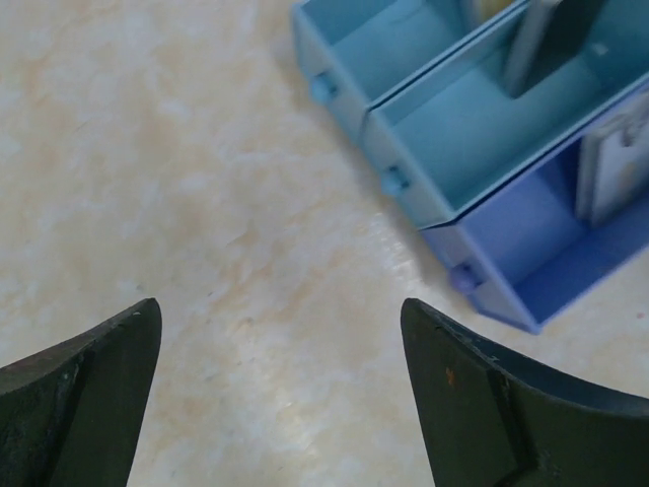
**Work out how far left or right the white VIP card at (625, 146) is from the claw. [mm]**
199 mm right

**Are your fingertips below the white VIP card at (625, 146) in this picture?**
yes

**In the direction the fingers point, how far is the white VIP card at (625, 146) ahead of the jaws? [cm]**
about 12.7 cm

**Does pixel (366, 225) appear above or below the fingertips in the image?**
above

